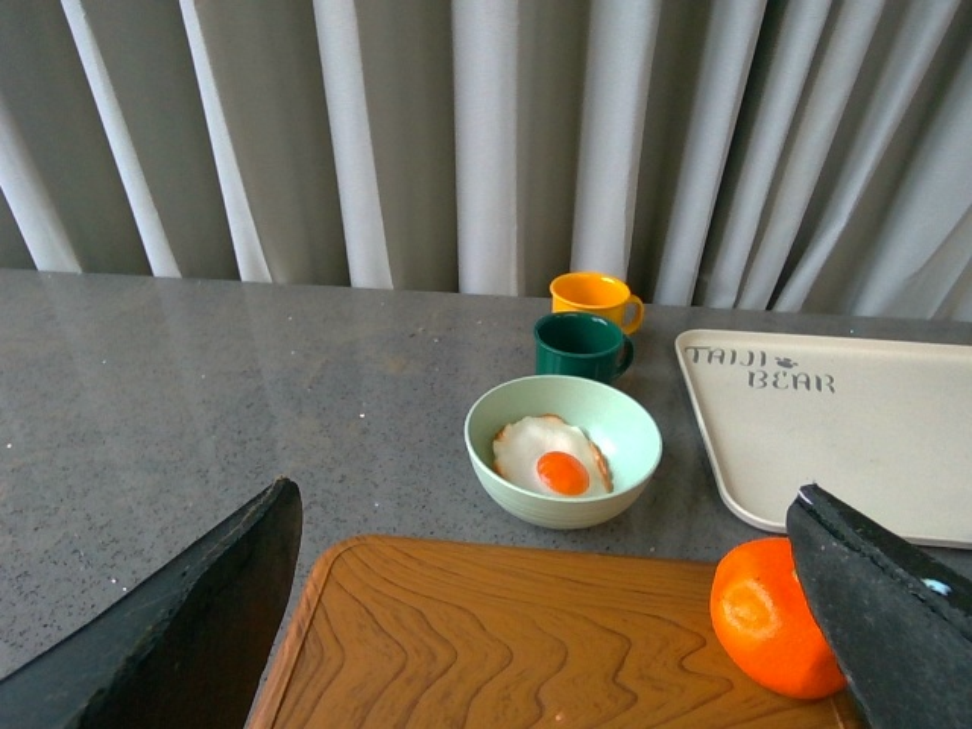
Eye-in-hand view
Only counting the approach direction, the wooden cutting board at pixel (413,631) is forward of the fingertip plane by 5 in.
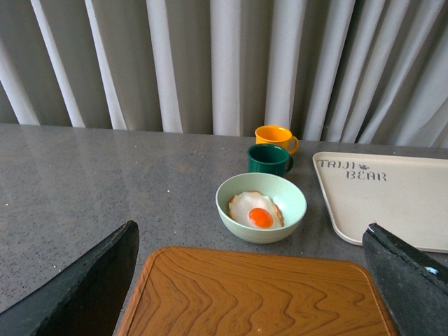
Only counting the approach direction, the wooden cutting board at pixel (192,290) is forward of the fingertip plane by 5 in.
